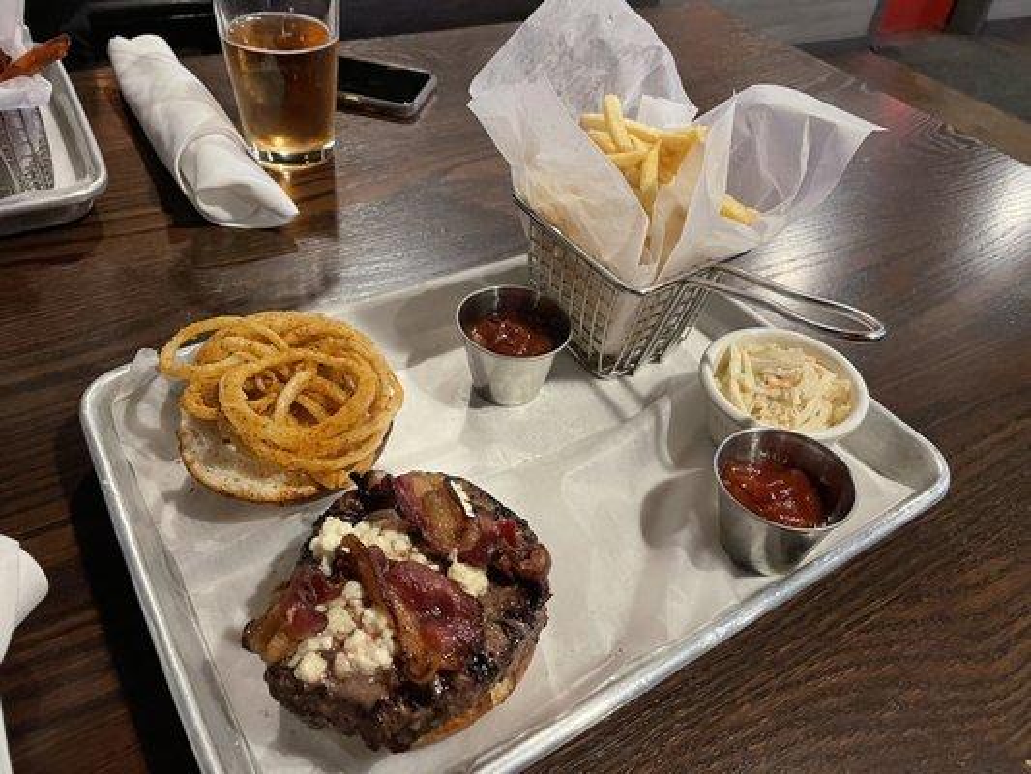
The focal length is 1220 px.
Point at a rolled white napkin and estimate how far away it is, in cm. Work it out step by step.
Pixel: (196, 138)
Endpoints: (117, 37), (267, 227)
Span in the image = sqrt((267 - 117)^2 + (227 - 37)^2) = 242 px
Physical span: about 14.3 cm
Depth = focal length * physical span / span in the image = 1220 * 14.3 / 242 = 72.1 cm
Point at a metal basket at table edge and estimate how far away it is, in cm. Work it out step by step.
Pixel: (648, 306)
Endpoints: (532, 283), (884, 329)
Span in the image = sqrt((884 - 532)^2 + (329 - 283)^2) = 355 px
Physical span: about 18.2 cm
Depth = focal length * physical span / span in the image = 1220 * 18.2 / 355 = 62.5 cm
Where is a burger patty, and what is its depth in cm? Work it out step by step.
Pixel: (453, 685)
Endpoints: (333, 724), (523, 519)
Span in the image = sqrt((523 - 333)^2 + (724 - 519)^2) = 280 px
Physical span: about 10.5 cm
Depth = focal length * physical span / span in the image = 1220 * 10.5 / 280 = 45.8 cm
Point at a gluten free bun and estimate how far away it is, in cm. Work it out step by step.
Pixel: (279, 403)
Endpoints: (180, 395), (395, 413)
Span in the image = sqrt((395 - 180)^2 + (413 - 395)^2) = 216 px
Physical span: about 9.8 cm
Depth = focal length * physical span / span in the image = 1220 * 9.8 / 216 = 55.4 cm
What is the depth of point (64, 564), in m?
0.510
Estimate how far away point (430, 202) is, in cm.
75.9
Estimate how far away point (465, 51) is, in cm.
93.9
